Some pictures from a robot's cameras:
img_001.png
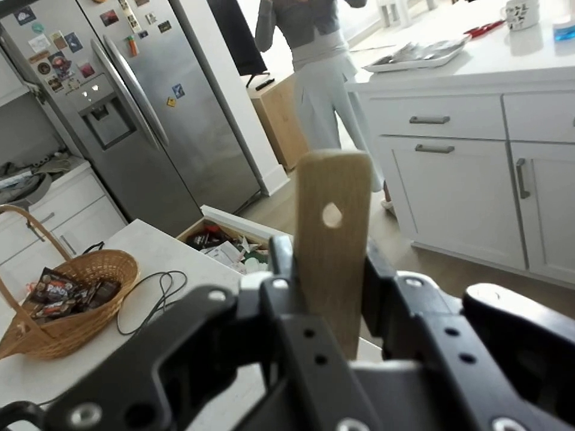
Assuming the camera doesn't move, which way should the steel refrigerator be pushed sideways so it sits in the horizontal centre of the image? right
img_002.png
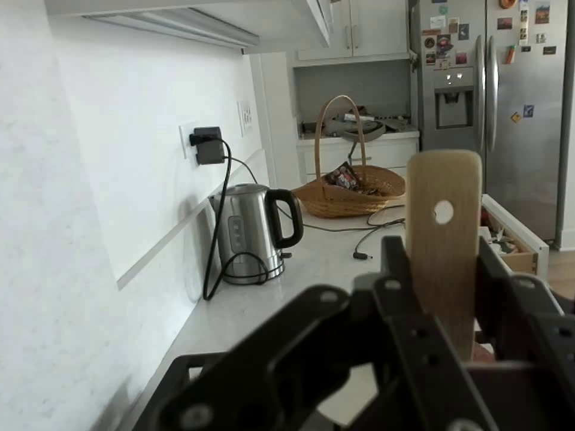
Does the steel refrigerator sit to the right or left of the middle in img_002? right
